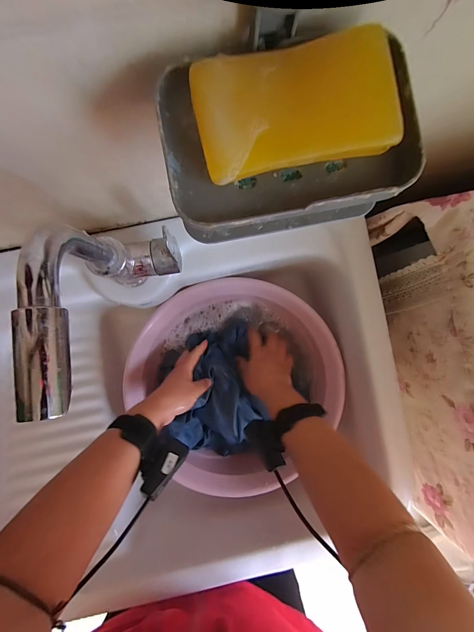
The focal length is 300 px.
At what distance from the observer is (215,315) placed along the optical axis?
0.538m

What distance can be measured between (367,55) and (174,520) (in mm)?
616

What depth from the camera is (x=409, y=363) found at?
0.446 metres

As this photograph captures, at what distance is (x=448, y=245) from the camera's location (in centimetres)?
33.4

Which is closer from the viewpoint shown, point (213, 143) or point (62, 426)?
point (213, 143)

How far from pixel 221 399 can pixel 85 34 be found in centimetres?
44.1

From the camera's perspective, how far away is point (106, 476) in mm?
324

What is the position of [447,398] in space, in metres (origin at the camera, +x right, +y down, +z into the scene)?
(0.269, 0.105, 0.384)

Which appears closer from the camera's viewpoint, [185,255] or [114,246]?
[114,246]

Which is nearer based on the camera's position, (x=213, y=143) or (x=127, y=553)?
(x=213, y=143)

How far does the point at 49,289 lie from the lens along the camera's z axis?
7.40 inches

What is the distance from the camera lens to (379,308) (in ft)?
1.369

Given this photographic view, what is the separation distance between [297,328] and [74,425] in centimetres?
41.6

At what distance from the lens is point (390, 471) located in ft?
1.370

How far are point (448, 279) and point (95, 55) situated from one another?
0.378 metres

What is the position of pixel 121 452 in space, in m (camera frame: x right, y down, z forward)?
(-0.133, 0.157, 0.346)

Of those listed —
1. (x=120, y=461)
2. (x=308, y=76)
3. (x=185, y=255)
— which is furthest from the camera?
(x=185, y=255)

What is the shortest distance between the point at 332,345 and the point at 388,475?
0.194 metres

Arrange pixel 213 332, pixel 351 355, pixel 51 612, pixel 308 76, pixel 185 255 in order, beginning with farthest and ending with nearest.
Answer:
pixel 213 332
pixel 351 355
pixel 185 255
pixel 51 612
pixel 308 76

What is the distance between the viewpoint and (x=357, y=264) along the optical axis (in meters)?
0.410

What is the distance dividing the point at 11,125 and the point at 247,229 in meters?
0.166

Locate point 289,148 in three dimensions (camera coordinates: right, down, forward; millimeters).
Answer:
(28, -88, 158)

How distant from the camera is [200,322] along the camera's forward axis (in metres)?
0.536
